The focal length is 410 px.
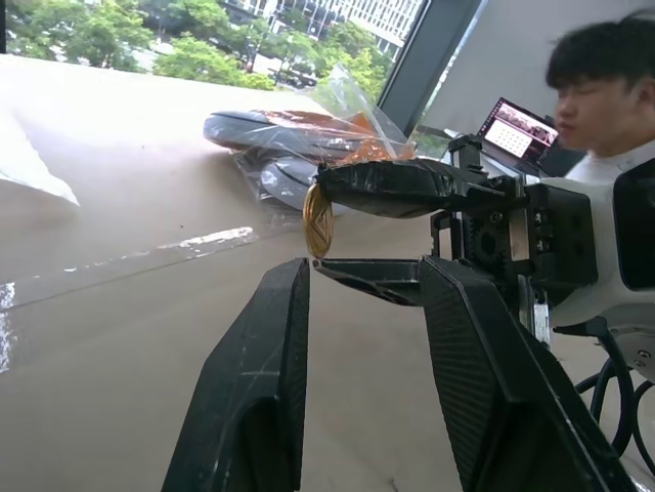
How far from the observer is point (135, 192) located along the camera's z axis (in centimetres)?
31.6

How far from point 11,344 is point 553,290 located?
22.5 centimetres

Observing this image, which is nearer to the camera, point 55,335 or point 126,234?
point 55,335

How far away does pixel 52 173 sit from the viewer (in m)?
0.285

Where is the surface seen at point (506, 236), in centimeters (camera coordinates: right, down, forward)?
(6.7, -0.3, 14.9)

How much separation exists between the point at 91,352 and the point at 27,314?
0.120 ft

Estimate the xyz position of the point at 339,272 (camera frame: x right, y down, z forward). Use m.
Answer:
(0.004, 0.009, 0.143)

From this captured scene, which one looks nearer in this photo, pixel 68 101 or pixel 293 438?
pixel 293 438

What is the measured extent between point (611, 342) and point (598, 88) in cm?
88.2

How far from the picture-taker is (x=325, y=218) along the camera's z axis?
0.138 m

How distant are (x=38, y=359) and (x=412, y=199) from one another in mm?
174

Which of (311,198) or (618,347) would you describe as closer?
(311,198)

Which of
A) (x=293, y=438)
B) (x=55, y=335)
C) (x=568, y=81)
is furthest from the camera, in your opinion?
(x=568, y=81)

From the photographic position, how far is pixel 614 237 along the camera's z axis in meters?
0.142

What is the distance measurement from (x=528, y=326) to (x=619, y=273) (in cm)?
3.6

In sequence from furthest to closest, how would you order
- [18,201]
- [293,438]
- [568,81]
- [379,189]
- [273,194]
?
[568,81], [273,194], [18,201], [379,189], [293,438]

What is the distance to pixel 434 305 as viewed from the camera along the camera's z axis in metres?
0.091

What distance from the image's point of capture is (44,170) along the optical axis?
27.0cm

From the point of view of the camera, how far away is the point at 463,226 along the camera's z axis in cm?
16.2

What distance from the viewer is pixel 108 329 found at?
205mm

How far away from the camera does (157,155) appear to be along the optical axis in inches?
14.92

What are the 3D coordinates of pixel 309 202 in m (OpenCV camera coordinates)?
(-0.006, -0.015, 0.136)

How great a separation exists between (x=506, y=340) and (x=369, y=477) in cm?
16.4
